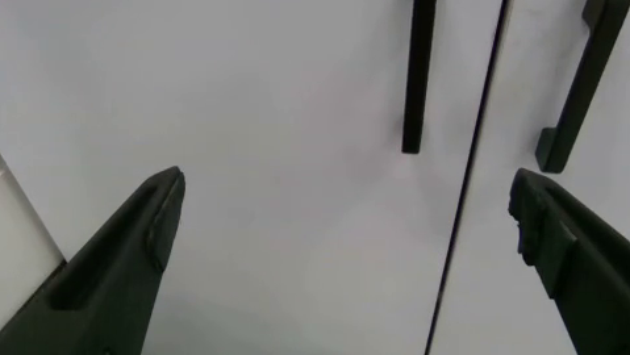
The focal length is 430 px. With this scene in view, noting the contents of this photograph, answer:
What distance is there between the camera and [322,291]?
1.272 feet

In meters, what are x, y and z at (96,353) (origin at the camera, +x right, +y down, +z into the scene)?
(-0.038, 0.030, 0.073)

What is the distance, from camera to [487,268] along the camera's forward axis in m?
0.314

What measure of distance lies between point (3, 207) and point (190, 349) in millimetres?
268

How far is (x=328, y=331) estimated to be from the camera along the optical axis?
1.390 ft

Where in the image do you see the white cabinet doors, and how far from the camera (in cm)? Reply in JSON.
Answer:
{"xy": [295, 153], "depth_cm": 30.5}

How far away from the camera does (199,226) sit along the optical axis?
1.266 feet

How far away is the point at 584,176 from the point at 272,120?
0.198 meters

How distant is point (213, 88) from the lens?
0.293 m

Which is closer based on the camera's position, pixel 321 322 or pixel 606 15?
pixel 606 15

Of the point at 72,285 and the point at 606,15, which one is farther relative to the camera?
the point at 606,15

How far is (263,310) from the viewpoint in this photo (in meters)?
0.437

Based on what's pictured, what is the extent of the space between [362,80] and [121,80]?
17.2 cm

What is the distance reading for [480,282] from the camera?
1.061ft

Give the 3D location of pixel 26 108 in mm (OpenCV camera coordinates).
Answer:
(-229, -55, 343)

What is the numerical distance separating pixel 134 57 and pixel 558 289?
0.283m

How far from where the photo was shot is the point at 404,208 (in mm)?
305

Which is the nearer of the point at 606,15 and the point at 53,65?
the point at 606,15
